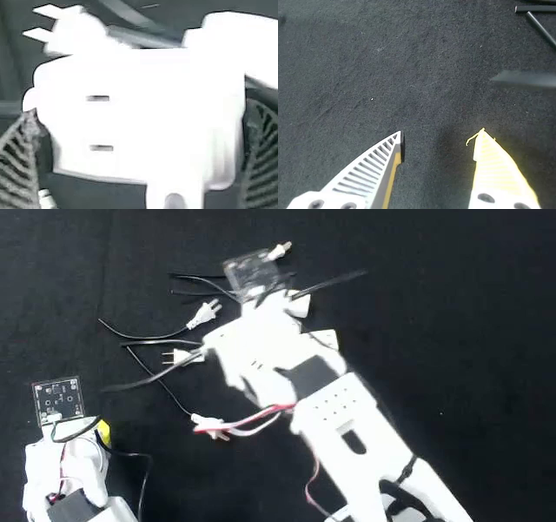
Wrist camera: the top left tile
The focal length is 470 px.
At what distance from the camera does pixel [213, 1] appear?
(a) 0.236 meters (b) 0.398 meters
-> a
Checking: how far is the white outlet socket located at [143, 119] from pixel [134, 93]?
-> 0.007 meters
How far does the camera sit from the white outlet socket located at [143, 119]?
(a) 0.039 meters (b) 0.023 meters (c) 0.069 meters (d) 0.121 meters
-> d
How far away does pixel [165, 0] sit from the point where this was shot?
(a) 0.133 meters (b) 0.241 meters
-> b
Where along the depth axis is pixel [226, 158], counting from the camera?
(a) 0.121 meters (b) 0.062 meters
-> a
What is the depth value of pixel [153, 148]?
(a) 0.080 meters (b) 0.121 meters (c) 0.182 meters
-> b
